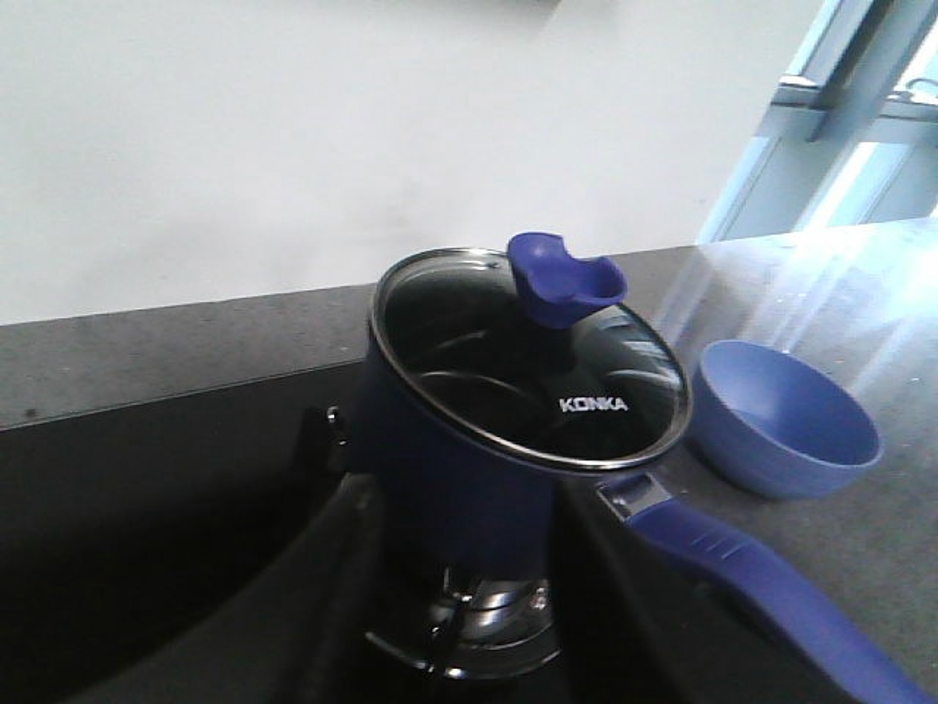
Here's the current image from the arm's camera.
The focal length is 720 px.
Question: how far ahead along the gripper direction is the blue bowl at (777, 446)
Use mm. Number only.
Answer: 345

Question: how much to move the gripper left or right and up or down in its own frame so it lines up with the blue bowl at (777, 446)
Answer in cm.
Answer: 22.0 right; 18.7 down

